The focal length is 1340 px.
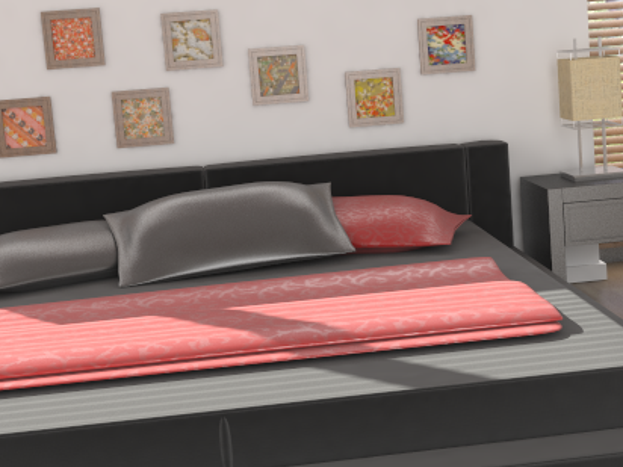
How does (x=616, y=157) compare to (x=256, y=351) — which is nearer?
(x=256, y=351)

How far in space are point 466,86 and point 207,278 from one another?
1397 millimetres

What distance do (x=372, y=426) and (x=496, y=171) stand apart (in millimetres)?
2248

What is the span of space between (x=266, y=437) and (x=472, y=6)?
8.56 ft

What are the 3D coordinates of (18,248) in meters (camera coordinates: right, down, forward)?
(-0.88, 0.05, 4.08)

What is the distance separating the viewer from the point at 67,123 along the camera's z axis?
4.77 metres

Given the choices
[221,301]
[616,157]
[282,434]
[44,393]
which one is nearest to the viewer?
[282,434]

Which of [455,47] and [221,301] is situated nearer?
[221,301]

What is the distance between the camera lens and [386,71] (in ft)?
15.8

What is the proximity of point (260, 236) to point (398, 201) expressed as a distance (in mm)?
507

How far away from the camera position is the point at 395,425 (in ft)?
8.65

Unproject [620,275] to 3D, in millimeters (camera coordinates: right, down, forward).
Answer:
(1178, 161, 5053)

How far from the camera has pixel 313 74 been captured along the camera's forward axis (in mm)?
4814

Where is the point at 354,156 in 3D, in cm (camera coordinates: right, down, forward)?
(15, -27, 468)

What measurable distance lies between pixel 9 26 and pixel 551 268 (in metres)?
2.05

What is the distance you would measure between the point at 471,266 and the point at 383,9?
4.83 feet

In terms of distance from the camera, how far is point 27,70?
473 centimetres

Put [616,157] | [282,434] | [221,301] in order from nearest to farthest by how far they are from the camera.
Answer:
[282,434], [221,301], [616,157]

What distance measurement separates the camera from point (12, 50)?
186 inches

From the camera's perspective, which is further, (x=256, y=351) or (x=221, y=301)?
(x=221, y=301)

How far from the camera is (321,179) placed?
4.68 m

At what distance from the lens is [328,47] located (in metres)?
4.81

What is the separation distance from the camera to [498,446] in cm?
263
